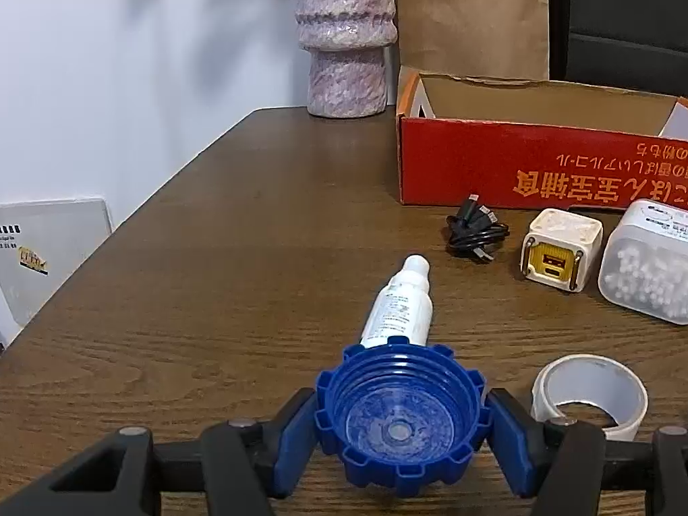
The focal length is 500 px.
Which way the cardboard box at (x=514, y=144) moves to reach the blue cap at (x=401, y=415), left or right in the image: left.
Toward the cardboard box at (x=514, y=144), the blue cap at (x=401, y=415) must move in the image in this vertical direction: up.
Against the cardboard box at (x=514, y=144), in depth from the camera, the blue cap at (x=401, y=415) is closer.
